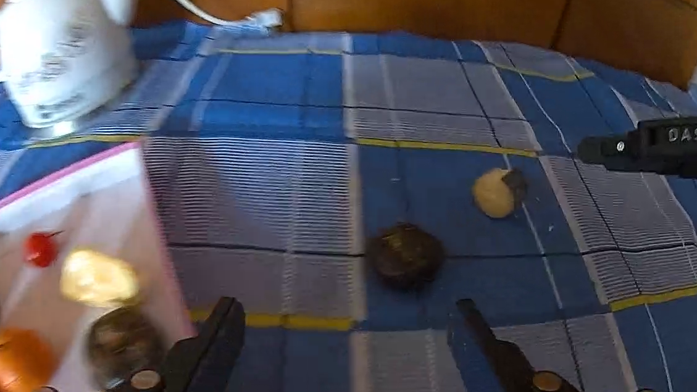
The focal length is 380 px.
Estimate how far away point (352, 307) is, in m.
0.21
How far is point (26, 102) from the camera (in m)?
0.27
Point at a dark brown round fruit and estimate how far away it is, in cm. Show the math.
Position in the image: (405, 256)
Edge pixels: (389, 227), (424, 286)
Size in pixels = sqrt((424 - 389)**2 + (286 - 227)**2) = 69 px
Physical size ~ 4.0 cm
Depth = focal length * physical size / size in pixels = 380 * 4.0 / 69 = 22.0 cm
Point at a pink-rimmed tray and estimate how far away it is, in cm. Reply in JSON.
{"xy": [57, 179], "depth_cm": 22.7}
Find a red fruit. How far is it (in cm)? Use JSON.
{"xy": [40, 249], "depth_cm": 19.4}
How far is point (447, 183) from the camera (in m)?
0.28
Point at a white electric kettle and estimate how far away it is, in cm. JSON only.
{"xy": [50, 50], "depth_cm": 24.9}
